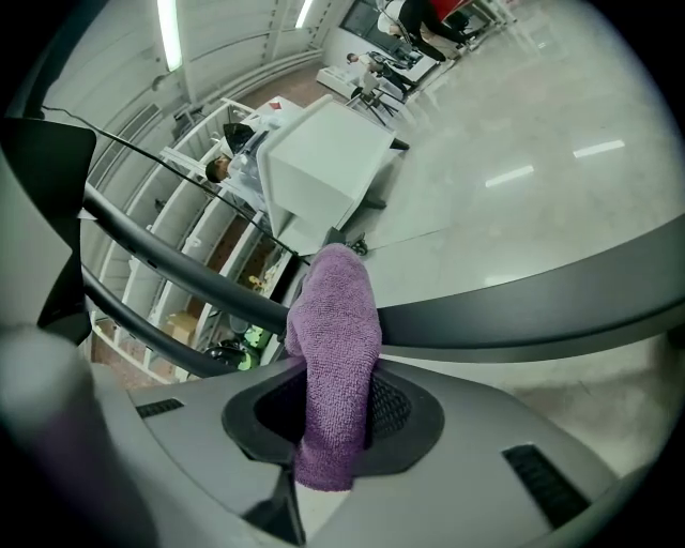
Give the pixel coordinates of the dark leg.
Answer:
(535,309)

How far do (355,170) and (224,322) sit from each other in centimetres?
151.8

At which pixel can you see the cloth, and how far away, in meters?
(337, 343), 0.085 meters

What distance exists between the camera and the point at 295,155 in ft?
1.38

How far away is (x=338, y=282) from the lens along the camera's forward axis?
0.10m

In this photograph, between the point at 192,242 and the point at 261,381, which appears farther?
the point at 192,242

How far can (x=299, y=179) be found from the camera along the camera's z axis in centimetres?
46.3

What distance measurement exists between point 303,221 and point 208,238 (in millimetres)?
1260

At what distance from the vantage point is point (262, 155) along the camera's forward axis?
0.40 meters

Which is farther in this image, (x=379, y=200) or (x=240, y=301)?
(x=379, y=200)

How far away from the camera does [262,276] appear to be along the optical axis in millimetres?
1761

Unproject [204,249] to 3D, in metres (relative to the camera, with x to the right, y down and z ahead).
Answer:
(-1.467, -0.293, 1.470)

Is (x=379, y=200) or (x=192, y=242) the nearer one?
(x=379, y=200)

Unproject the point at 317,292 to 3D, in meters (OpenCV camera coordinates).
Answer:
(-0.013, 0.010, 0.100)

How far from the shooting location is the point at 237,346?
1139 millimetres

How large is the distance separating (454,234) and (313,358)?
0.833 feet

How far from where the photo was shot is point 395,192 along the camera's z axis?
0.47 metres

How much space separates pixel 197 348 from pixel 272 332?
166.5 centimetres

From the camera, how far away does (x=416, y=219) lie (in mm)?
312
